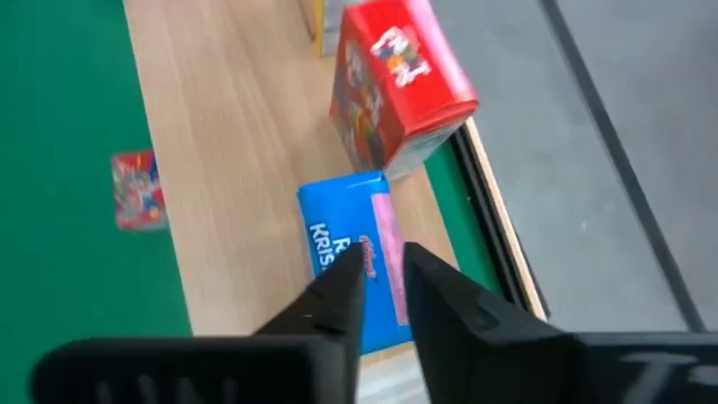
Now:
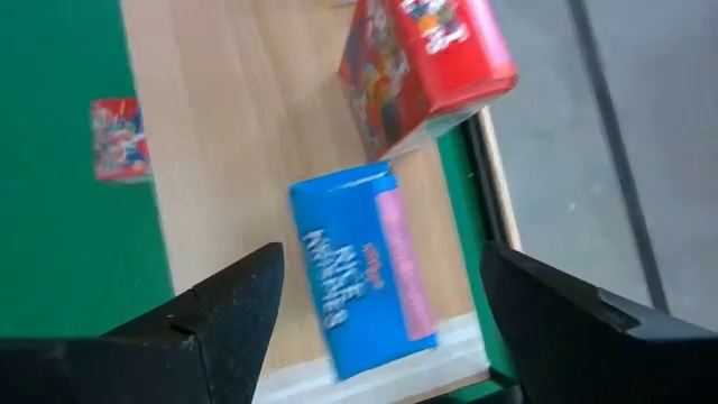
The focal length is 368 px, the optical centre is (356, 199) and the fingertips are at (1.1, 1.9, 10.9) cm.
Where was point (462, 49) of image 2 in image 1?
[427, 81]
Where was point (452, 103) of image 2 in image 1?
[424, 127]
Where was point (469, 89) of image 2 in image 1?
[437, 113]
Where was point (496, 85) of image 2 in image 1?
[461, 108]
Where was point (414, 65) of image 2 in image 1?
[387, 98]
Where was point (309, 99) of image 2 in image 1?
[306, 139]
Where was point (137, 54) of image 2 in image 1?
[150, 109]
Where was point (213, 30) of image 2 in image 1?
[217, 85]
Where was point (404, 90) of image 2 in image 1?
[382, 120]
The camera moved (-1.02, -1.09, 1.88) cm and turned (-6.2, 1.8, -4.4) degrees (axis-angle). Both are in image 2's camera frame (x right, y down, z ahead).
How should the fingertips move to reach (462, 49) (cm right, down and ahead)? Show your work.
Match in image 1: (427, 81)
Lens distortion: small
Without the rotation = (427, 81) rotated by (6.2, -1.8, 4.4) degrees = (428, 42)
Disparity in x = 428 - 462 = -34 px
Pixels from centre = 428 - 356 = 72 px
Depth = (focal length * move right - pixels from centre * move ahead) / disparity = (368 * (-1.02) - 72 * 1.88) / (-34) = (-375.36 - 135.36) / (-34) = -510.72 / (-34) = 15.0 cm
Right of the camera = (x - centre x) * depth / focal length = (462 - 356) * 15.0 / 368 = 4.3 cm
Down from the camera = (y - centre y) * depth / focal length = (49 - 199) * 15.0 / 368 = -6.1 cm
Offset = (right, down, depth) - fingertips = (4.3, -6.1, 15.0) - (1.1, 1.9, 10.9) = (3.2, -8.0, 4.1) cm
Between the fingers? no
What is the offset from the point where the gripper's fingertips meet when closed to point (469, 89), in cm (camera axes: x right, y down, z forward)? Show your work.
Match in image 1: (437, 113)
Lens distortion: small
Without the rotation = (437, 113) rotated by (6.2, -1.8, 4.4) degrees = (435, 77)
Disparity in x = 435 - 469 = -34 px
Pixels from centre = 435 - 356 = 79 px
Depth = (focal length * move right - pixels from centre * move ahead) / disparity = (368 * (-1.02) - 79 * 1.88) / (-34) = (-375.36 - 148.52) / (-34) = -523.88 / (-34) = 15.4 cm
Right of the camera = (x - centre x) * depth / focal length = (469 - 356) * 15.4 / 368 = 4.7 cm
Down from the camera = (y - centre y) * depth / focal length = (89 - 199) * 15.4 / 368 = -4.6 cm
Offset = (right, down, depth) - fingertips = (4.7, -4.6, 15.4) - (1.1, 1.9, 10.9) = (3.6, -6.5, 4.5) cm
Between the fingers? no
